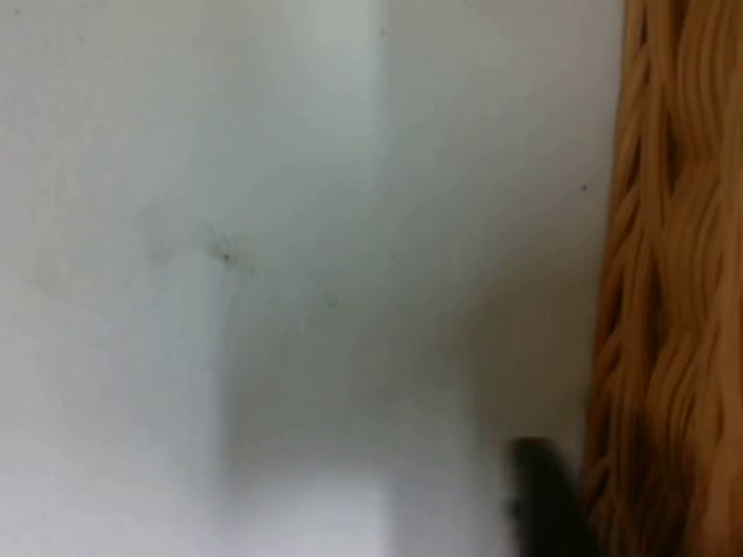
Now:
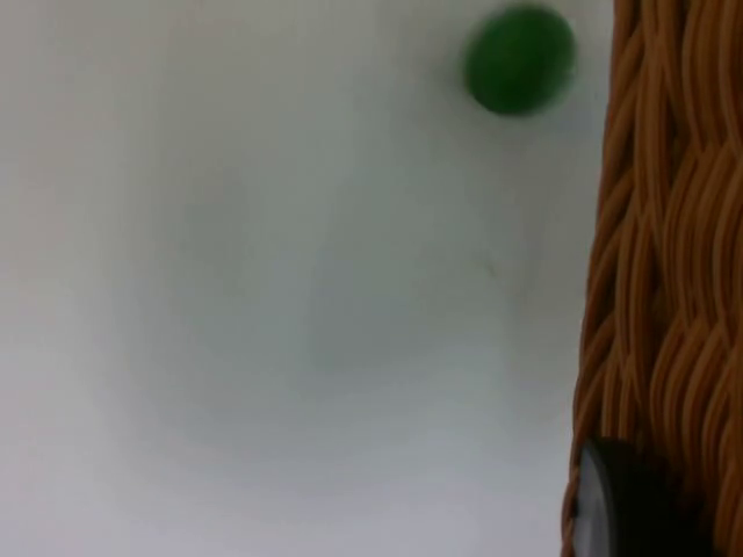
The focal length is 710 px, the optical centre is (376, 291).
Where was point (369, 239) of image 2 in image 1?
out of view
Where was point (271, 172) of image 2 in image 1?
out of view
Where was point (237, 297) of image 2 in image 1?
out of view
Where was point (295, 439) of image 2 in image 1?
out of view
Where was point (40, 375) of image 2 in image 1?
out of view
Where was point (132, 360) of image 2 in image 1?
out of view
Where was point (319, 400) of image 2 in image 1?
out of view
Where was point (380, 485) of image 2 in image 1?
out of view
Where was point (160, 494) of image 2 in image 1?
out of view
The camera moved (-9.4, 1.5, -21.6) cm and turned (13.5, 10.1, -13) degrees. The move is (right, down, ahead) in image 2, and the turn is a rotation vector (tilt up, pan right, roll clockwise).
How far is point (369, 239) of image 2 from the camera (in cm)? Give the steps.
Match in image 1: out of view, so can't triangulate
Depth by eye ≈ 28.8 cm
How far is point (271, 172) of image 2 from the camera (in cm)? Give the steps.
Match in image 1: out of view, so can't triangulate
Depth by eye ≈ 26.8 cm
